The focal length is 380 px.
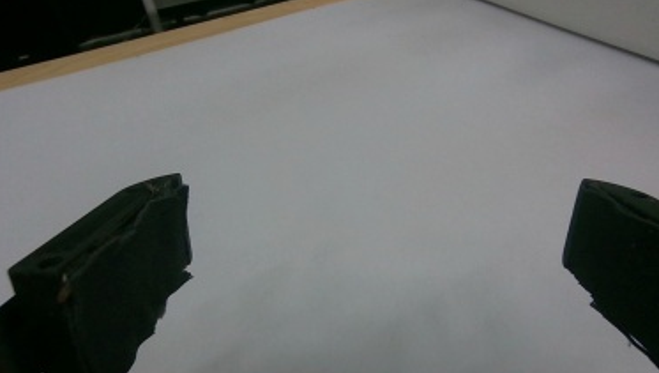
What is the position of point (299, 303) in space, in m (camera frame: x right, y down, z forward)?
(-0.014, 0.054, 0.180)

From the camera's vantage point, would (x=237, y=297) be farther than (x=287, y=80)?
No

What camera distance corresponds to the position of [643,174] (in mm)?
228

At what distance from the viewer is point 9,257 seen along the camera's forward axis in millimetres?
207

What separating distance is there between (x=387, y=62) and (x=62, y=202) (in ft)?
0.878

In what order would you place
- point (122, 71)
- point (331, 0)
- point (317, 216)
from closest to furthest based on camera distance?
point (317, 216), point (122, 71), point (331, 0)

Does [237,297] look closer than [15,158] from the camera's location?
Yes

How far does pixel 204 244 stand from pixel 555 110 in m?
0.260

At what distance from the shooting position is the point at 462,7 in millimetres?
424

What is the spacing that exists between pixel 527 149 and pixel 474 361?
151 mm

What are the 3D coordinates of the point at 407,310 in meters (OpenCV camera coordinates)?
(0.036, 0.056, 0.175)

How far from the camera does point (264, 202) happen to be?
0.227 meters

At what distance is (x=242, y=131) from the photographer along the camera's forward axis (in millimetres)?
277

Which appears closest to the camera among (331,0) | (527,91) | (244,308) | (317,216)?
(244,308)

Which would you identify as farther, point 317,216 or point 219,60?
point 219,60

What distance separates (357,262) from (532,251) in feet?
0.294

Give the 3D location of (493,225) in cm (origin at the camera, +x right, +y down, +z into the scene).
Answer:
(9.0, 2.1, 20.6)

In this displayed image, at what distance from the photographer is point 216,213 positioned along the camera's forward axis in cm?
22.3

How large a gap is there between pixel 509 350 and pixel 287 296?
0.328 feet

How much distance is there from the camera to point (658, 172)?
0.228 metres

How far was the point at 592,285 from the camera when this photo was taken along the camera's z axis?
3.20 inches

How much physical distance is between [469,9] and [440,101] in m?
0.197

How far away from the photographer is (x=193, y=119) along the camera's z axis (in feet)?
0.958
